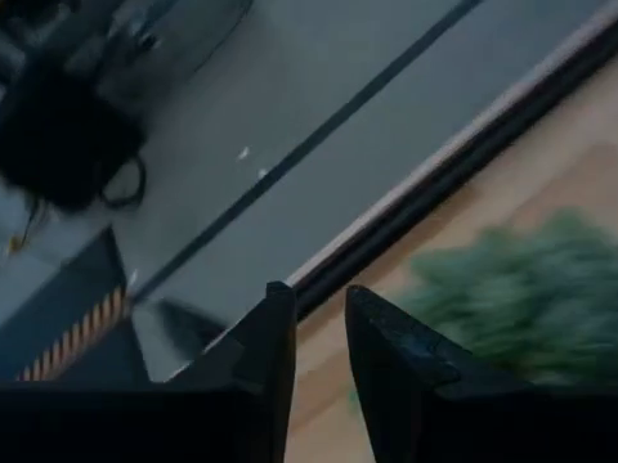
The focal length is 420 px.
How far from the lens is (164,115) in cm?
226.4

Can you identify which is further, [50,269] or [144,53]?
[144,53]

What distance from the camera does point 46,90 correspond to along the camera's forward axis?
1774mm

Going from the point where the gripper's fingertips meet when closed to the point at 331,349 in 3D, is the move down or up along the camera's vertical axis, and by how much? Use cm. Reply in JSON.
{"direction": "down", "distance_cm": 6.9}

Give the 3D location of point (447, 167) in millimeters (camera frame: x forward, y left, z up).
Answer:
(326, -106, 49)

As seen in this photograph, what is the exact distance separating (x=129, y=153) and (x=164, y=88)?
1.692 ft

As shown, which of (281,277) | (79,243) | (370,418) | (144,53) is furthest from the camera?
(144,53)

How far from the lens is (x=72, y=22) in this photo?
6.797 ft

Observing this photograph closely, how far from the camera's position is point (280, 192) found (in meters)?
1.605

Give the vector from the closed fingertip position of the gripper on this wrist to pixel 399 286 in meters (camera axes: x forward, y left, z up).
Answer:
(0.203, -0.062, -0.021)

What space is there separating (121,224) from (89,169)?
33.7 centimetres

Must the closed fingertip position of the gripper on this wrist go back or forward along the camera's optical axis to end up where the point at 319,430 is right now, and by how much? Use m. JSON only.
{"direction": "forward", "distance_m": 0.181}

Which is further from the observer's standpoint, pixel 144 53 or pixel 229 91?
pixel 144 53

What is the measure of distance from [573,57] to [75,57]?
2542 millimetres

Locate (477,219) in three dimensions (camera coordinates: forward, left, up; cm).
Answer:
(31.0, -12.2, 0.9)

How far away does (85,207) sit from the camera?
2.108 m

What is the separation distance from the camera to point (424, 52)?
160.2 centimetres

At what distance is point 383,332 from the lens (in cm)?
7.8

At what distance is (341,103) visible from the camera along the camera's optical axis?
168.0 cm

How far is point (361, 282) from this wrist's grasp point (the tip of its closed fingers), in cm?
22.3

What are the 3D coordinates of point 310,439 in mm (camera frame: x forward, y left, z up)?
(291, -1, -146)

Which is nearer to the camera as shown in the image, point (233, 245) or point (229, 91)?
point (233, 245)

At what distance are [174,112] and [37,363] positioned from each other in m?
1.399

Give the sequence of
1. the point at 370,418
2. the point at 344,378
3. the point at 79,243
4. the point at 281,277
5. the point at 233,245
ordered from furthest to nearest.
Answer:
the point at 79,243 > the point at 233,245 > the point at 281,277 > the point at 344,378 > the point at 370,418

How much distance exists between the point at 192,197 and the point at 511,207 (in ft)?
5.491

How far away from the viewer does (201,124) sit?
206.3cm

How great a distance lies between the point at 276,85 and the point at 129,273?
1079mm
